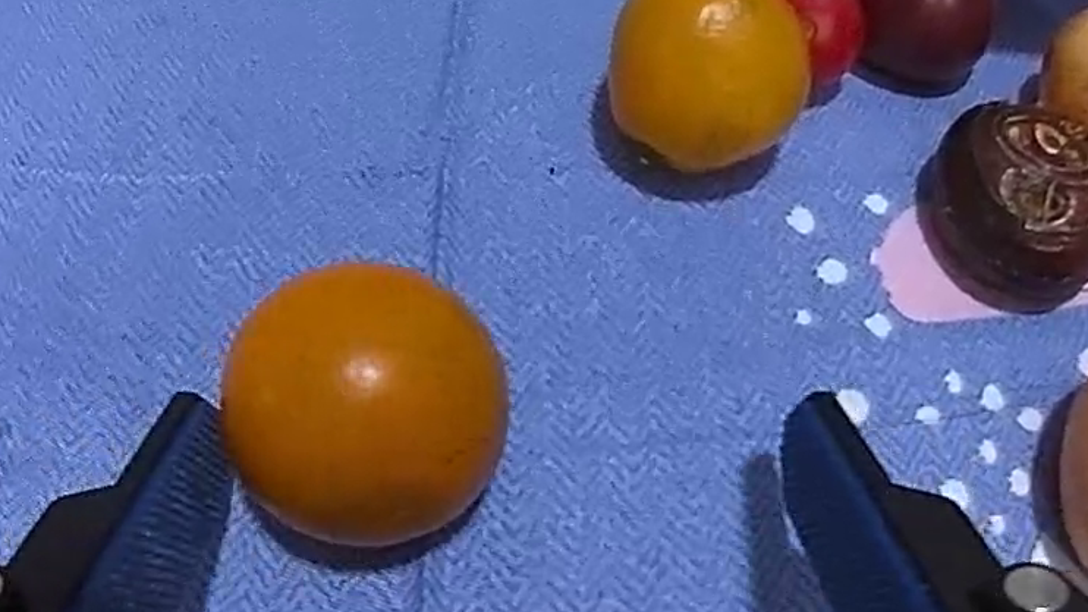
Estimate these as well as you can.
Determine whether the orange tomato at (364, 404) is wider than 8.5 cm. No
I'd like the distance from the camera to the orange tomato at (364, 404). ~10.1 cm
